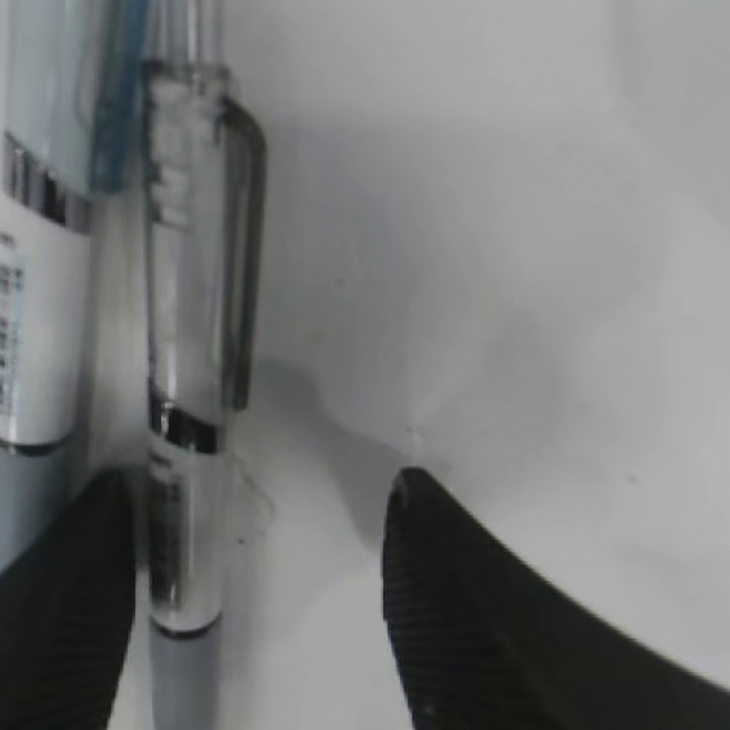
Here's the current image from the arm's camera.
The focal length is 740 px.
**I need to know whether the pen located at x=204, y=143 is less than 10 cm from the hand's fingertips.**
Yes.

